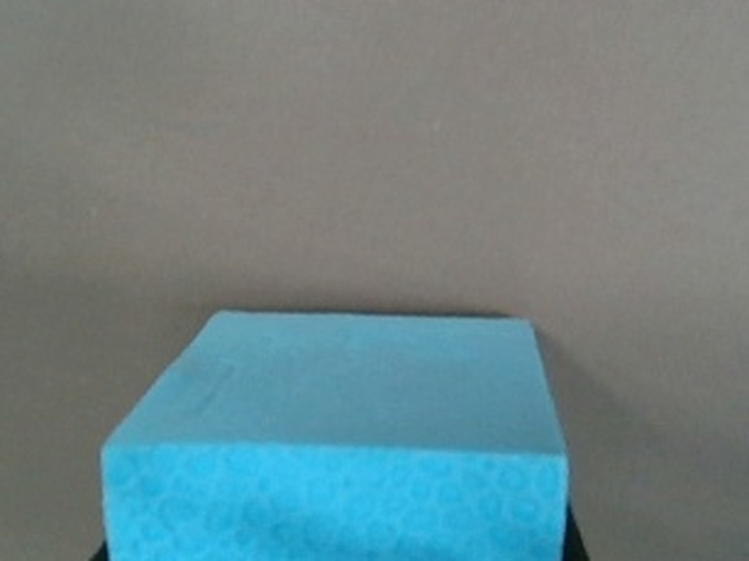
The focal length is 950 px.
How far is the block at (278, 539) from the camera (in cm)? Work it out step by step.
Actual size ≈ 5.7 cm
Edges: (108, 539), (562, 539)
Size in the image = 562 - 108 = 454 px
Distance from the camera = focal length × actual size / size in the image = 950 × 5.7 / 454 = 11.9 cm
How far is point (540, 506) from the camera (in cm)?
11.7
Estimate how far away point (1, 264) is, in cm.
18.0
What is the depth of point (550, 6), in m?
0.172
